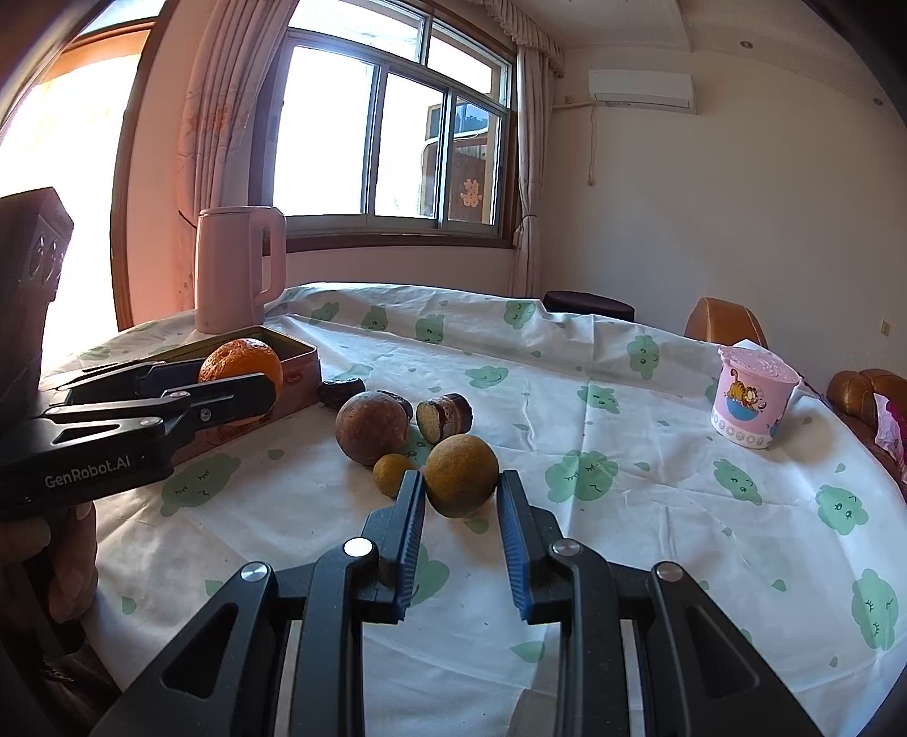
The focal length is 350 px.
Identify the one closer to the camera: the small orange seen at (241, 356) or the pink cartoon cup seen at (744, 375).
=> the small orange
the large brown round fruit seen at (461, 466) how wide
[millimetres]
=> about 27 mm
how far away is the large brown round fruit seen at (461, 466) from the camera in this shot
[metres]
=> about 0.112 m
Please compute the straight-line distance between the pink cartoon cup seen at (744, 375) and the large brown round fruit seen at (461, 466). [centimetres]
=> about 31.8 cm
